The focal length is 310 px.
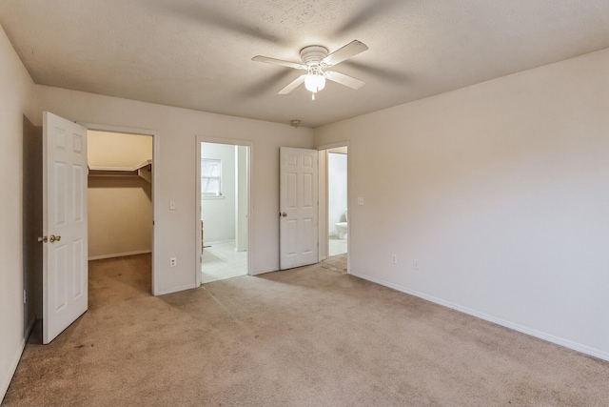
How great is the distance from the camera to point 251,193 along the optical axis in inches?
179

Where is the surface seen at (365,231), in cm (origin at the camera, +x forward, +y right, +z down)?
(435, 87, 39)

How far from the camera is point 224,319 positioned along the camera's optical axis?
3047 millimetres

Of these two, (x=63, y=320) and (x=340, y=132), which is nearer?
(x=63, y=320)

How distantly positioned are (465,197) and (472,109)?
903 mm

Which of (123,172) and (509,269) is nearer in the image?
(509,269)

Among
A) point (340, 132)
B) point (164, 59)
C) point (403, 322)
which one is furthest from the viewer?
point (340, 132)

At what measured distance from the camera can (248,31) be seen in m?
2.06

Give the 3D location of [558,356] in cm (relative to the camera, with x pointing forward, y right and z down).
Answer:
(239, 198, 120)

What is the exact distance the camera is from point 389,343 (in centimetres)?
258

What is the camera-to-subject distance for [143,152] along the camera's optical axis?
5965mm

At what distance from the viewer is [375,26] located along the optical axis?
2.00 m

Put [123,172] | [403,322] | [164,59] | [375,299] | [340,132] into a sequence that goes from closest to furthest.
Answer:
[164,59], [403,322], [375,299], [340,132], [123,172]

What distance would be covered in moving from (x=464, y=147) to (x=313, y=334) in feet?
7.92

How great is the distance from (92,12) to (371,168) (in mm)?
3327

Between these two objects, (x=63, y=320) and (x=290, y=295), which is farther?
(x=290, y=295)

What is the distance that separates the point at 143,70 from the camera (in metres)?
2.68

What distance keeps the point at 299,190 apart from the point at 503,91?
2.99m

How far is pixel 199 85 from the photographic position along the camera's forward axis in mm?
3064

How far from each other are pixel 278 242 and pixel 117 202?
10.9 feet

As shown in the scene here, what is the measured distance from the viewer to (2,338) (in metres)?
1.96

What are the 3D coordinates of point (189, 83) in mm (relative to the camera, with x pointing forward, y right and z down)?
(3012, -1130, -1181)

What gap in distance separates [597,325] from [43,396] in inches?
156
